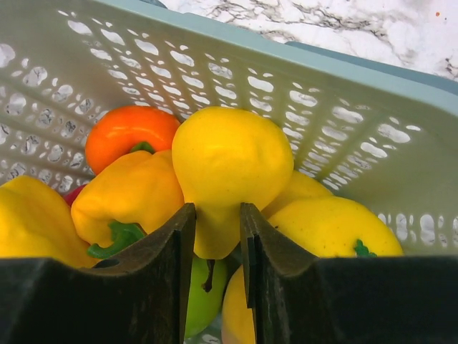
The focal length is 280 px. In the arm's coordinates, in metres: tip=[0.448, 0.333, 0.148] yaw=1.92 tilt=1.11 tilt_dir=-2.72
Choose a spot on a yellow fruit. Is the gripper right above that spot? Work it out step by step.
Yellow fruit: pixel (232, 155)
Where the gripper would land: (217, 207)
Error right in the picture ≈ 0.010 m
Error up in the picture ≈ 0.023 m
Picture right, in the arm's axes = (cos(yaw), sin(yaw)) = (cos(1.92), sin(1.92)) = (-0.342, 0.940)
Picture up, in the arm's axes = (-sin(yaw), cos(yaw)) = (-0.940, -0.342)
Move = error right × picture right + error up × picture up = 0.010 × (-0.342, 0.940) + 0.023 × (-0.940, -0.342) = (-0.025, 0.002) m
New position = tip + move = (0.448, 0.333) + (-0.025, 0.002) = (0.423, 0.335) m
Distance to move = √((-0.025)² + 0.002²) = 0.025 m
Lined up (within 0.02 m)? 0.025 ≥ 0.02, so no
